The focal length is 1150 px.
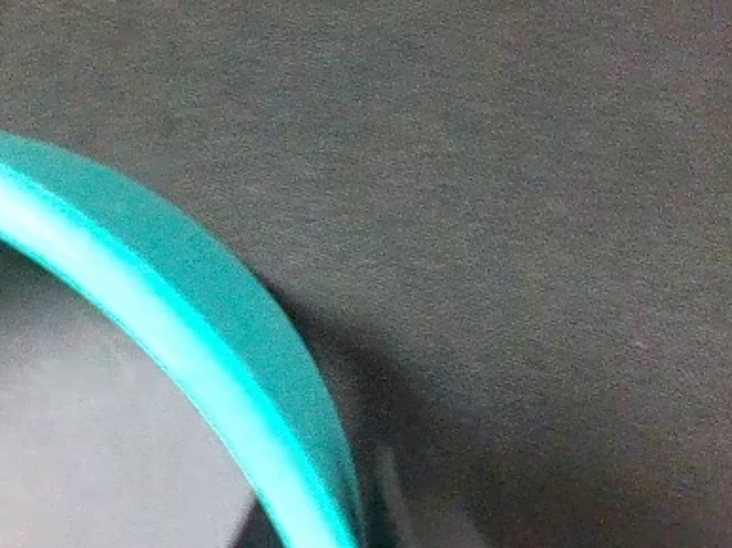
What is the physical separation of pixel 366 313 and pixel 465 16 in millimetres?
97

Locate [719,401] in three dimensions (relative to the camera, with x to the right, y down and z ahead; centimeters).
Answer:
(10.8, 3.9, 36.3)

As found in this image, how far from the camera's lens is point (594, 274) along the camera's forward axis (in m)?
0.360

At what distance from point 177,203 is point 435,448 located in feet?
0.361

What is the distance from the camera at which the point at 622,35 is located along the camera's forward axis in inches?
14.06

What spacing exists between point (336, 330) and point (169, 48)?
102 mm

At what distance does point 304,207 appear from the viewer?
1.170 ft

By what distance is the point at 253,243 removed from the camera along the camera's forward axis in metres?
0.357

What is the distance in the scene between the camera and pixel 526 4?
0.356 m

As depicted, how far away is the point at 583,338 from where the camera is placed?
1.184 ft

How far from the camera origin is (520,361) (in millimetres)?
361

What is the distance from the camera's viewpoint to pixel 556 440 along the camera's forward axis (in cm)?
36.2

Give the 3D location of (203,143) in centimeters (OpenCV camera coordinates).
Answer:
(-5.0, -4.1, 35.5)

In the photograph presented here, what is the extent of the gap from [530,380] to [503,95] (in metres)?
0.088

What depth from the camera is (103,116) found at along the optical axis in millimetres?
354

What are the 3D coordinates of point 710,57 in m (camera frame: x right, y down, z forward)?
(0.105, -0.066, 0.358)

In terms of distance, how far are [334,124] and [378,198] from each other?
0.087 ft

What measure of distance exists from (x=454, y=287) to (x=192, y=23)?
115 millimetres
